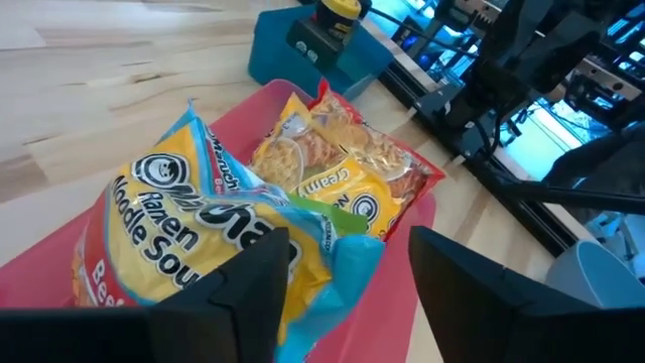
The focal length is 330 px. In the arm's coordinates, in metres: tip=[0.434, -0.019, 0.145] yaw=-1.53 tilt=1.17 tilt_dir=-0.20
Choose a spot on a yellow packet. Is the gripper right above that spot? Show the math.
Yellow packet: pixel (343, 187)
Where the gripper would land: (340, 254)
Offset right in the image ≈ 0.043 m
Offset up in the image ≈ 0.100 m
Image right, in the arm's axes = (cos(yaw), sin(yaw)) = (cos(-1.53), sin(-1.53)) = (0.041, -0.999)
Image up, in the arm's axes = (-sin(yaw), cos(yaw)) = (0.999, 0.041)
Move = offset right * image right + offset up * image up = 0.043 * (0.041, -0.999) + 0.100 * (0.999, 0.041) = (0.102, -0.039) m
New position = tip + move = (0.434, -0.019) + (0.102, -0.039) = (0.536, -0.058) m
Length of the move = sqrt(0.102^2 + (-0.039)^2) = 0.109 m
Lined up (within 0.02 m)? 0.109 >= 0.02, so no
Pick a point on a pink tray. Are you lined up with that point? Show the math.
Pink tray: pixel (391, 277)
Where the gripper would land: (340, 254)
Offset right in the image ≈ 0.112 m
Offset up in the image ≈ 0.064 m, after correcting for the viewing angle (in raw pixels, the point is below the landing spot)
Image right, in the arm's axes = (cos(yaw), sin(yaw)) = (cos(-1.53), sin(-1.53)) = (0.041, -0.999)
Image up, in the arm's axes = (-sin(yaw), cos(yaw)) = (0.999, 0.041)
Move = offset right * image right + offset up * image up = 0.112 * (0.041, -0.999) + 0.064 * (0.999, 0.041) = (0.069, -0.109) m
New position = tip + move = (0.434, -0.019) + (0.069, -0.109) = (0.503, -0.128) m
Length of the move = sqrt(0.069^2 + (-0.109)^2) = 0.129 m
Lined up (within 0.02 m)? 0.129 >= 0.02, so no
